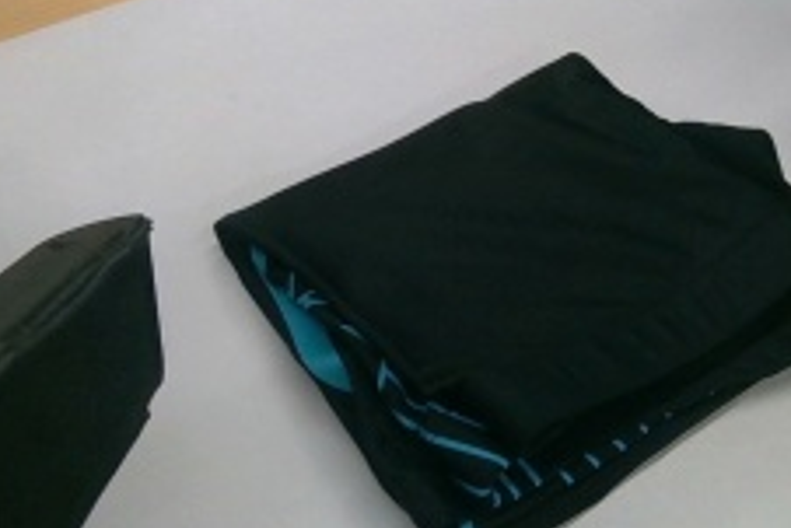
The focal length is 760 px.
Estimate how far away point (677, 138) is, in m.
0.313
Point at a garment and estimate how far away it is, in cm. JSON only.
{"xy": [551, 274], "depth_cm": 26.8}
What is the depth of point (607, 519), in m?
0.240
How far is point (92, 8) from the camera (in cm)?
42.0
